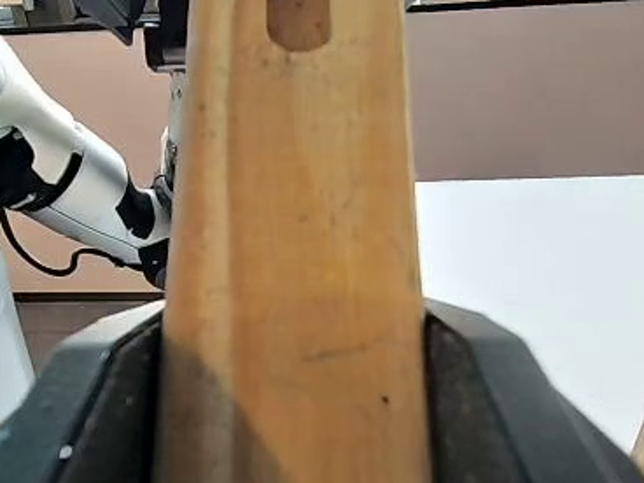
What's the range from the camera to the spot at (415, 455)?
Approx. 7.6 cm
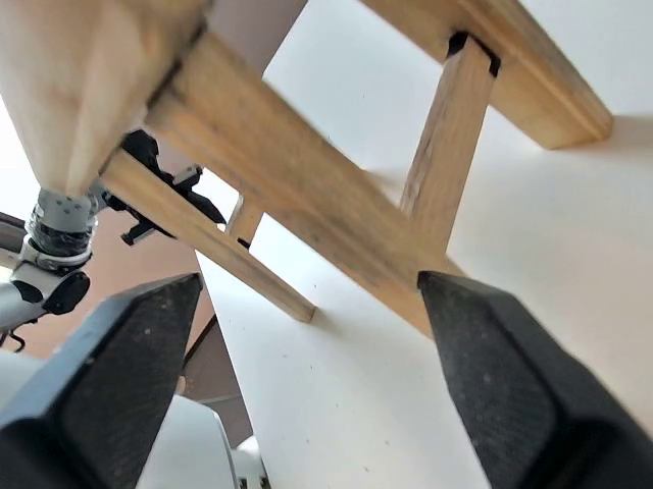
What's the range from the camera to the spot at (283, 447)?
Approx. 27.1 cm
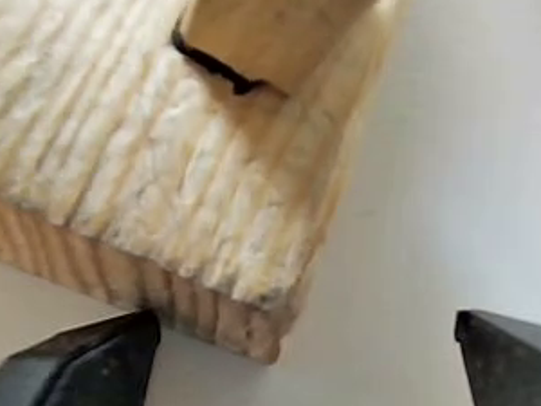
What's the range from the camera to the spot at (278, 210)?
Approx. 8.8 cm
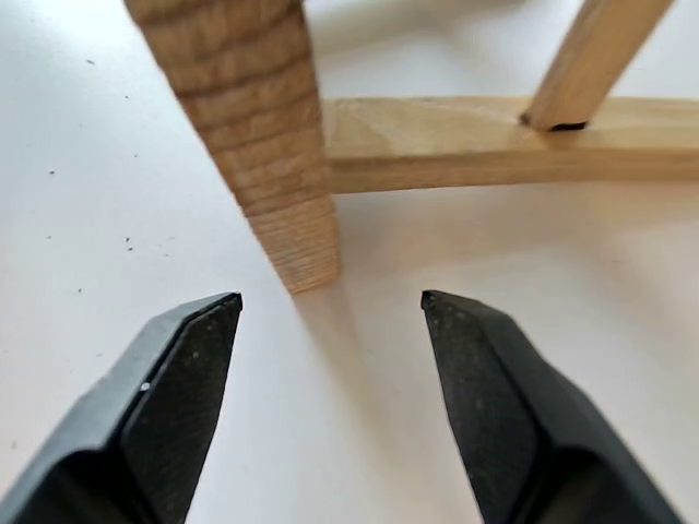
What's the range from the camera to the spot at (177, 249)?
Approx. 13.8 cm
